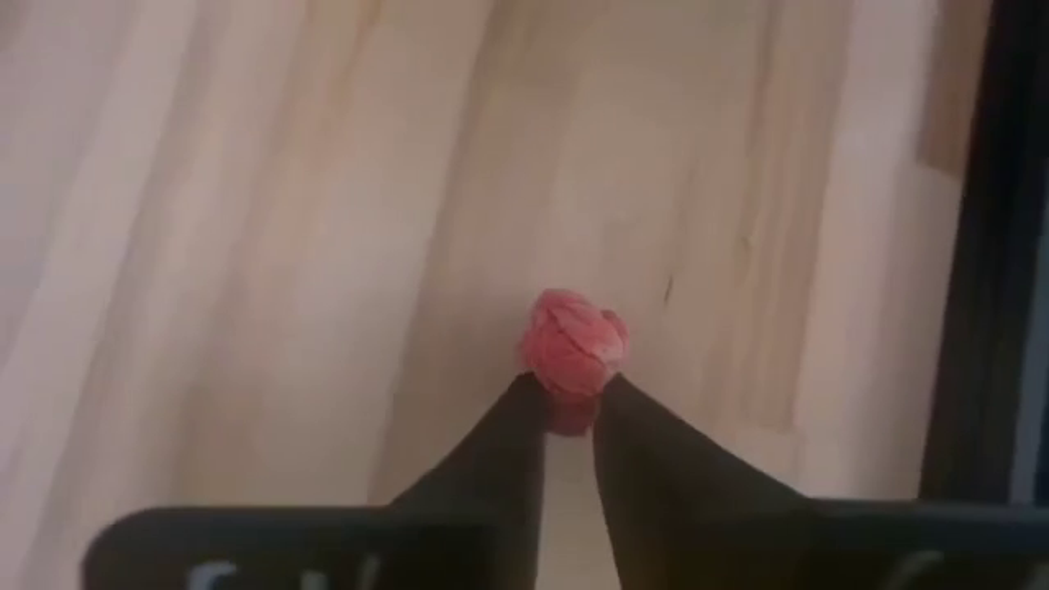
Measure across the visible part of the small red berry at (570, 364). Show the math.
Physical span ≈ 1.8 cm
Endpoints: (521, 341), (606, 381)
Apparent span = √((606 − 521)² + (381 − 341)²) = 94 px
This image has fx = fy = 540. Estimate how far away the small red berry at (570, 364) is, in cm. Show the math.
Distance from the camera = focal length × physical span ÷ apparent span = 540 × 1.8 ÷ 94 = 10.3 cm
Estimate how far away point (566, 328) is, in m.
0.102
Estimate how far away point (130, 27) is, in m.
0.108
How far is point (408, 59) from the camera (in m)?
0.119
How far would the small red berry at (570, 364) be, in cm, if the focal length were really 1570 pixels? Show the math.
Distance from the camera = focal length × physical span ÷ apparent span = 1570 × 1.8 ÷ 94 = 30.1 cm
